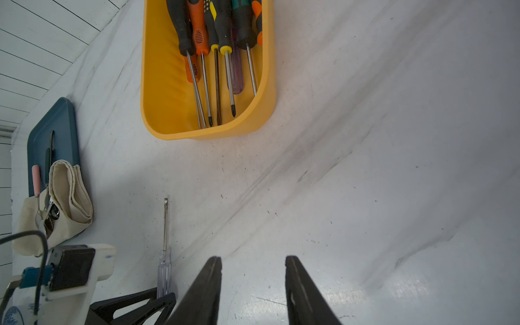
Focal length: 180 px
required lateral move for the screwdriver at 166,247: left
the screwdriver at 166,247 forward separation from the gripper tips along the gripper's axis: 124mm
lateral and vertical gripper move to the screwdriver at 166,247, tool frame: 130mm left, then 137mm down
